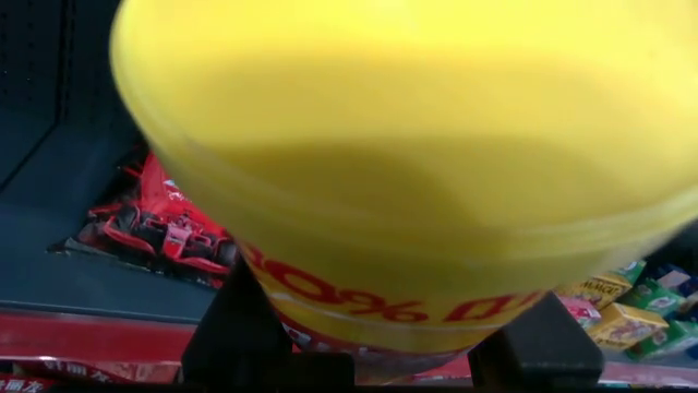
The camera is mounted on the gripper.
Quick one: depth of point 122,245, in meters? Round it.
Around 0.35 m
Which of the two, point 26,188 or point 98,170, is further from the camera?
Point 98,170
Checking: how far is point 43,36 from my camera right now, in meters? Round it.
Around 0.42 m
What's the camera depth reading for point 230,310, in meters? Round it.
Around 0.08 m
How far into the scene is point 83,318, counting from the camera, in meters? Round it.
Around 0.33 m
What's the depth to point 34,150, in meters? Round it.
Around 0.44 m
